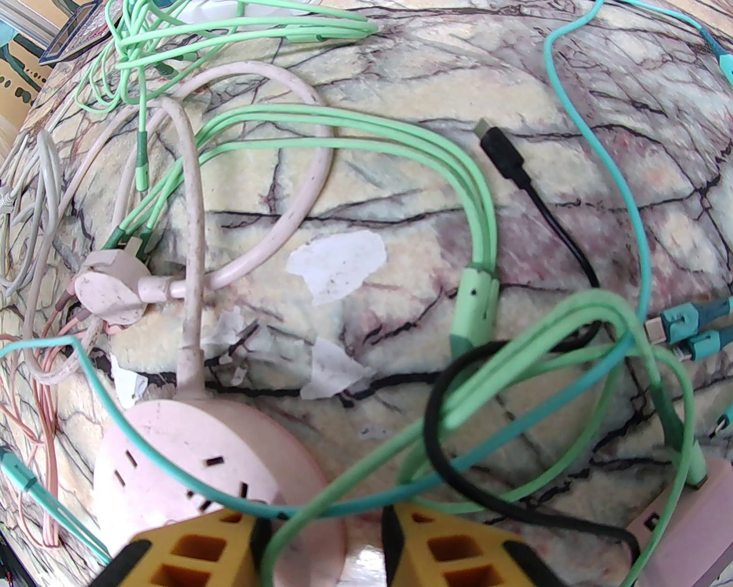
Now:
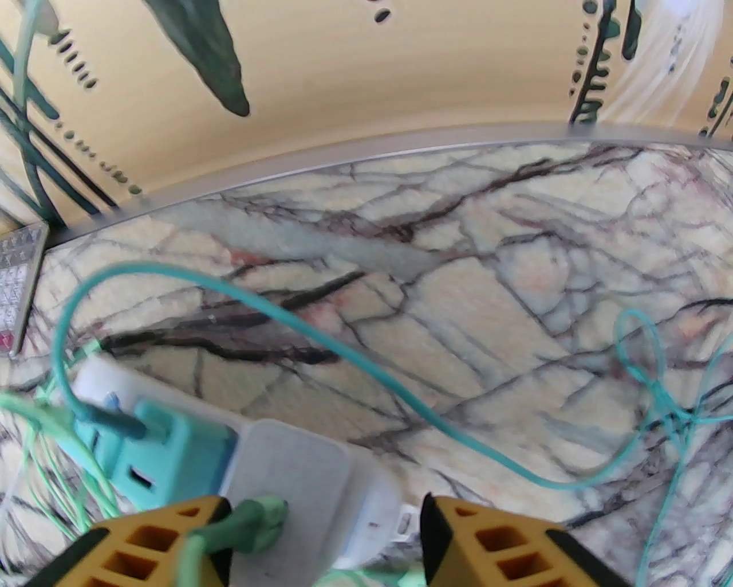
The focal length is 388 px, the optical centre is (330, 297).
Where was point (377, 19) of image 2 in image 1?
out of view
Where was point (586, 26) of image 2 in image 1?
out of view
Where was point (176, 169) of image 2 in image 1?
out of view
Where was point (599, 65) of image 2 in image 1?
out of view
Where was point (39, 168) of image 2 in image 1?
out of view
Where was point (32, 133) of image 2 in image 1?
out of view
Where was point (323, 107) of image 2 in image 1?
out of view
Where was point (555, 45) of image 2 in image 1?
out of view
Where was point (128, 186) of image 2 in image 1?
out of view
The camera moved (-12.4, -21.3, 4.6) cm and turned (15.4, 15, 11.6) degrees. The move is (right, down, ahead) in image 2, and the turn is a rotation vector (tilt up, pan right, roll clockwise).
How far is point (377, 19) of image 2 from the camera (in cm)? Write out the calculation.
Same point in image 1: out of view, so can't triangulate
Depth by eye ≈ 17.7 cm
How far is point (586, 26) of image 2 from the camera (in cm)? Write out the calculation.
Same point in image 1: out of view, so can't triangulate
Depth by eye ≈ 15.7 cm
